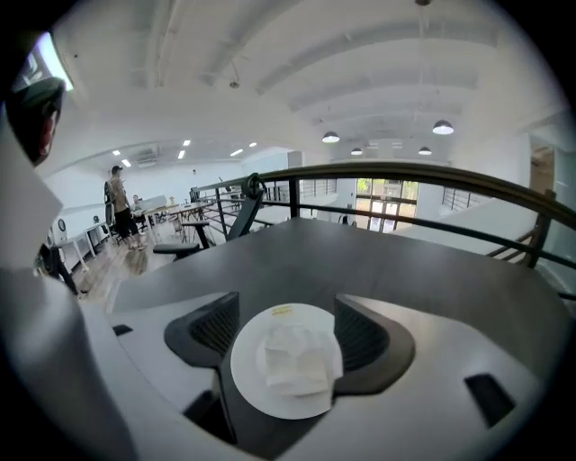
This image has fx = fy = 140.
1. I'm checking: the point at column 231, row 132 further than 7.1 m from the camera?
No.
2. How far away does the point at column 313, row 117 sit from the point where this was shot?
~4.47 m.
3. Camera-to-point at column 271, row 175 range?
~0.91 m.
